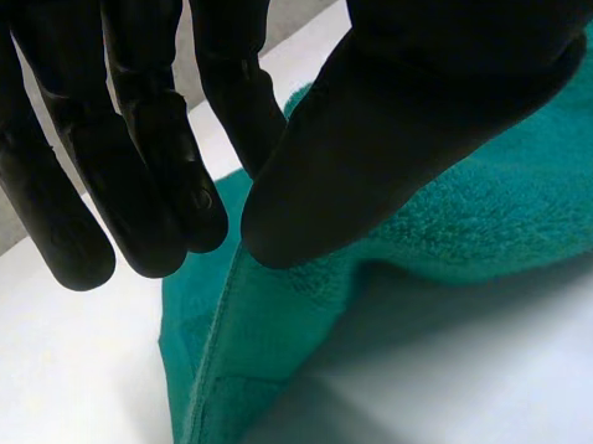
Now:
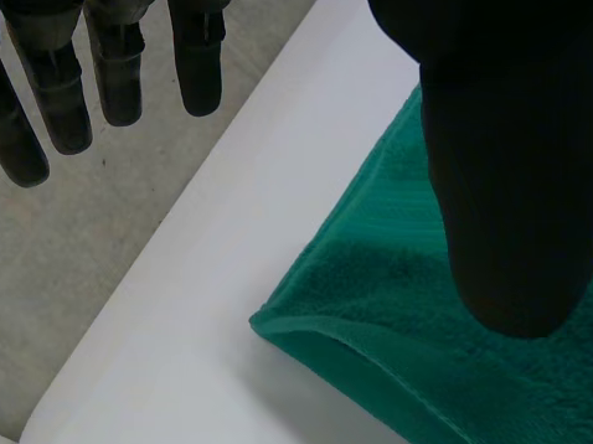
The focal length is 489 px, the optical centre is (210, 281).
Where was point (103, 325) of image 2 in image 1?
out of view
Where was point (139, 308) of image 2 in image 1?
out of view
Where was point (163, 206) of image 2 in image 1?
[22, 230]
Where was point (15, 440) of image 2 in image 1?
out of view
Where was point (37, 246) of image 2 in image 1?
out of view
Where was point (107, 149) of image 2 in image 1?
out of view
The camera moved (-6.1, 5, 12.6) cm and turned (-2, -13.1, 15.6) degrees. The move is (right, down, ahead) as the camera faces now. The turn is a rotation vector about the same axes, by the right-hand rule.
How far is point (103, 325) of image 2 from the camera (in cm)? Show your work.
Match in image 1: out of view, so can't triangulate
Estimated depth ≈ 57.3 cm
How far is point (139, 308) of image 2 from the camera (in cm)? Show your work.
Match in image 1: out of view, so can't triangulate
Estimated depth ≈ 49.5 cm
